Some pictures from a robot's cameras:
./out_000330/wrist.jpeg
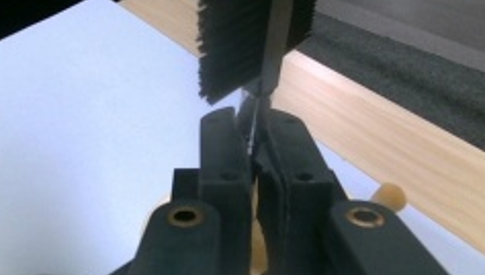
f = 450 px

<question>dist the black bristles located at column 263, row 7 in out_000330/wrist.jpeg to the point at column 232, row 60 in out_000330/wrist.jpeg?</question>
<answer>roughly 0.5 inches</answer>
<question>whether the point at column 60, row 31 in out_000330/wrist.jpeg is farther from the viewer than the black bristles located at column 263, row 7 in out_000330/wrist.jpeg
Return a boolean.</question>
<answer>true</answer>
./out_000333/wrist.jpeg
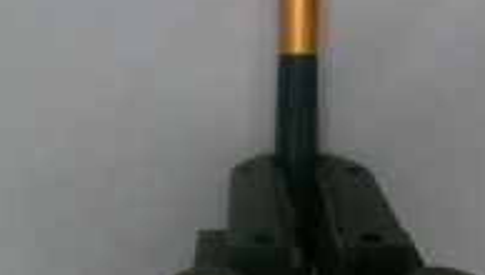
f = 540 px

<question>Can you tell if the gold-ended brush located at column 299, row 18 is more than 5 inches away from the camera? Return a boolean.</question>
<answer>false</answer>
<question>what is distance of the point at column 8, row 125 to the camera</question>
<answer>roughly 4.1 inches</answer>
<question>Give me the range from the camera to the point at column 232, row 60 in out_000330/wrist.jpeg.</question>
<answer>roughly 3.6 inches</answer>
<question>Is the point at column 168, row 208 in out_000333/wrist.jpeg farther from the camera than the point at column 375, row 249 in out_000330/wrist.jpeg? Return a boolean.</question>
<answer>true</answer>
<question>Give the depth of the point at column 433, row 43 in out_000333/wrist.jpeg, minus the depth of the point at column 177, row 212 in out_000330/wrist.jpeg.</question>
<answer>1.3 inches</answer>
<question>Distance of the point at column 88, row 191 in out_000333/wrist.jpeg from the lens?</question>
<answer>roughly 4.1 inches</answer>
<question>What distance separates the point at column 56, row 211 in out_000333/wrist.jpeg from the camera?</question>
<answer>roughly 4.1 inches</answer>
